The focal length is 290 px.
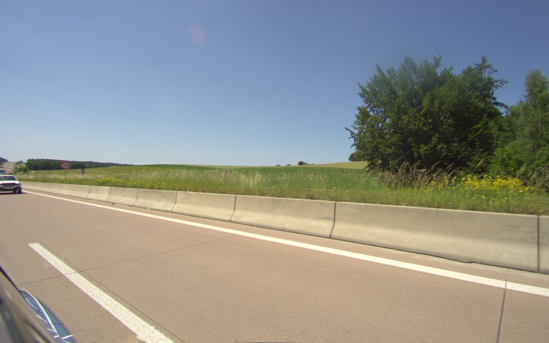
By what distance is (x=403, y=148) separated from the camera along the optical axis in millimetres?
34289

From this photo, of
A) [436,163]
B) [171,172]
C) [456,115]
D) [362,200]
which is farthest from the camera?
[456,115]

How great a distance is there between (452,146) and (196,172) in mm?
31193

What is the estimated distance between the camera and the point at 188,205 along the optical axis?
10583 mm

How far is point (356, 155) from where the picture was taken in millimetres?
40321

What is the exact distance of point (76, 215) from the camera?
1066 centimetres

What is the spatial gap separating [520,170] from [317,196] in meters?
30.8

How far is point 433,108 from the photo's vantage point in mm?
32607

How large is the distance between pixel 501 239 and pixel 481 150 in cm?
3336

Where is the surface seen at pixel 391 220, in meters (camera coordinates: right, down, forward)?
(2.46, 0.99, 5.77)

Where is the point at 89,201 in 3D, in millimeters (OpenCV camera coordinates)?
(-10767, 1817, 16984)

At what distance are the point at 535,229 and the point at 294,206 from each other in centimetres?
459

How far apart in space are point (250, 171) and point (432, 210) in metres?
5.55

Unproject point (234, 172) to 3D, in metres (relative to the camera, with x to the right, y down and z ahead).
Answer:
(-1.35, 0.08, 10.75)

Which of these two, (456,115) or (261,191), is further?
(456,115)

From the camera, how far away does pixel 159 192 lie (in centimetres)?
1211

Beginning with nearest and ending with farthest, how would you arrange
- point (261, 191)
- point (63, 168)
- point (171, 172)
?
point (261, 191)
point (171, 172)
point (63, 168)

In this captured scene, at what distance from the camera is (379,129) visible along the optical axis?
131 feet

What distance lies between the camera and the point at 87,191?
18274 mm

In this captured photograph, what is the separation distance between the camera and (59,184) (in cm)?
2375

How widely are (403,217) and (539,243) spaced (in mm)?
1958

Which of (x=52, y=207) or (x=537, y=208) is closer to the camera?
(x=537, y=208)

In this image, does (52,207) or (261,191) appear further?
(52,207)
